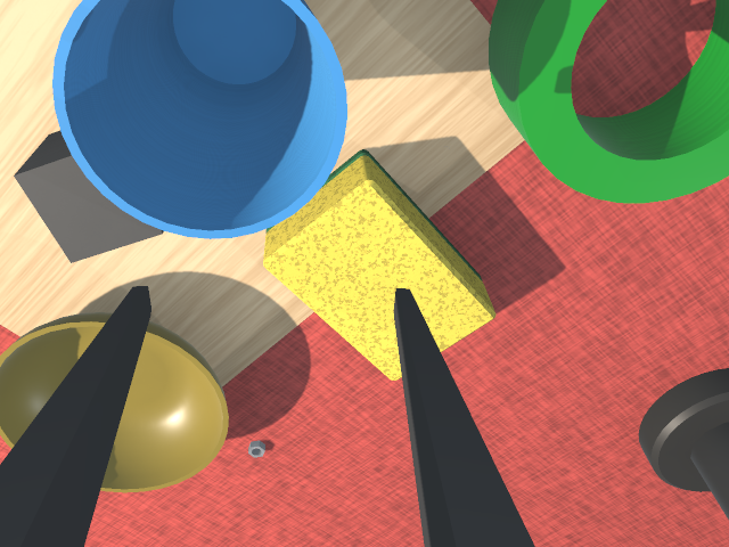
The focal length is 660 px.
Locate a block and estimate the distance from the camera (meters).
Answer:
(75,204), 0.263 meters

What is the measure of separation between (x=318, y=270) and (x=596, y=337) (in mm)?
179

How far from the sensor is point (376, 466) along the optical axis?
43.3 centimetres

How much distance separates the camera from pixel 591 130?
0.946 ft

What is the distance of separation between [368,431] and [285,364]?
76mm

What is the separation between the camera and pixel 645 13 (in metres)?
0.286

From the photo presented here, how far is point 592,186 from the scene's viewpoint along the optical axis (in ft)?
0.899

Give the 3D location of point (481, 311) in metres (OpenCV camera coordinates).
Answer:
(0.056, 0.018, 0.321)

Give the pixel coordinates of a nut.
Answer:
(256, 449)

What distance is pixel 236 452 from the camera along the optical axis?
417 millimetres

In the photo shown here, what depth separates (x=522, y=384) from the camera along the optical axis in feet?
1.316

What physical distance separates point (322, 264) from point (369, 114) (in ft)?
0.234

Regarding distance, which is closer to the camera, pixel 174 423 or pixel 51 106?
pixel 51 106

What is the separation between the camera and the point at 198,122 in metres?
0.249

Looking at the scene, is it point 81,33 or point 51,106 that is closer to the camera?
point 81,33

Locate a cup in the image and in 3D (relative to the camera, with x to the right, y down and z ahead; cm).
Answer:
(201,109), at (-6.5, -6.5, 25.6)

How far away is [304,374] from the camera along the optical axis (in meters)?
0.384

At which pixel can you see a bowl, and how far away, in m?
(156, 408), 0.384 m

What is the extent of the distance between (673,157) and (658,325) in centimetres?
14.3

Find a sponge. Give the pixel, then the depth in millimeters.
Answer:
[371,259], 300 millimeters

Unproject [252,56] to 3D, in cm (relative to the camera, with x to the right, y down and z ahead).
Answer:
(-4.8, -9.2, 27.6)

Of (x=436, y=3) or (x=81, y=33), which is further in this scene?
(x=436, y=3)
